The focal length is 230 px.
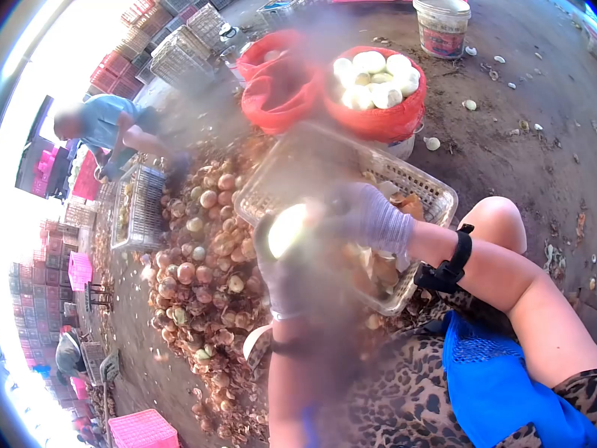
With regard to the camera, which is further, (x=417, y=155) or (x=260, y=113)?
(x=417, y=155)

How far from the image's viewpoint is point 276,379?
307 millimetres

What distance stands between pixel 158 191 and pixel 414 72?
146.1cm

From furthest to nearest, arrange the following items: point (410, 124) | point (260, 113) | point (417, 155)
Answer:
point (417, 155) → point (260, 113) → point (410, 124)

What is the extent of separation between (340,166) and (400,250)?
0.541 meters

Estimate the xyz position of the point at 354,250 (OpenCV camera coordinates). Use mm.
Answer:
(154, 72, 616)

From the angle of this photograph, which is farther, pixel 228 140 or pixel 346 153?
pixel 228 140

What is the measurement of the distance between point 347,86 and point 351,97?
0.054 metres

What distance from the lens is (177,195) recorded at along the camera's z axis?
1.247 metres

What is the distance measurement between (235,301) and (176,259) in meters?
0.354

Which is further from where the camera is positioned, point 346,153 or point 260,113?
point 346,153

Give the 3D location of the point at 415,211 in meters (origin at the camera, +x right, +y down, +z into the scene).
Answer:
(0.343, -0.039, 0.617)

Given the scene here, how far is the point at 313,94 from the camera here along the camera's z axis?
1.907 ft

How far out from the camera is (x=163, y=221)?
122.6 cm

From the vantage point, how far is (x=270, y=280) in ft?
1.026

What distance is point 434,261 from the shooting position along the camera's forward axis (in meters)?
0.250

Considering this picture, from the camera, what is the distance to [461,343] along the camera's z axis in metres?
0.207

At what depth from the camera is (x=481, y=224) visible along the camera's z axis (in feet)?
0.904

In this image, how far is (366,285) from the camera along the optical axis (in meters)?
0.628

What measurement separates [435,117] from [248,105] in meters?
0.776

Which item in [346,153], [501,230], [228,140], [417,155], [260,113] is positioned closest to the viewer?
[501,230]

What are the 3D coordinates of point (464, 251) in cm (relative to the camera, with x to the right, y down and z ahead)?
(20.2, 3.3, 22.7)

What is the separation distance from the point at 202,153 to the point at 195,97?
2.516 ft
